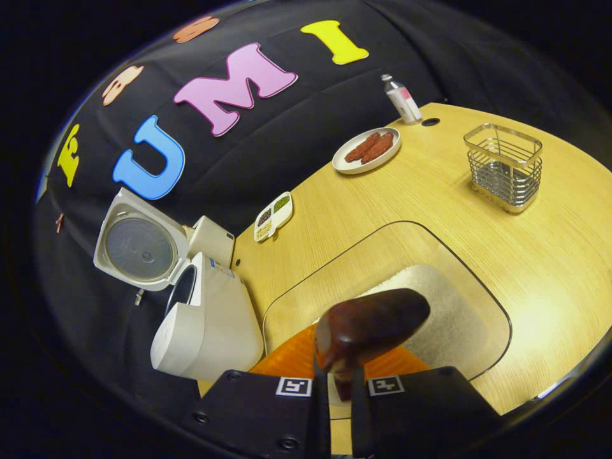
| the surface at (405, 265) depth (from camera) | 25.8cm |
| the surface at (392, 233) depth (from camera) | 30.9cm |
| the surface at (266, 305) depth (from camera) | 40.3cm |
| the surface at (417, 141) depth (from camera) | 40.8cm |
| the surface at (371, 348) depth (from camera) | 6.6cm |
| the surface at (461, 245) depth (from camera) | 21.3cm |
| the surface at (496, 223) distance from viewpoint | 18.6cm |
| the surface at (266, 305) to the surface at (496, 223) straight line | 45.1cm |
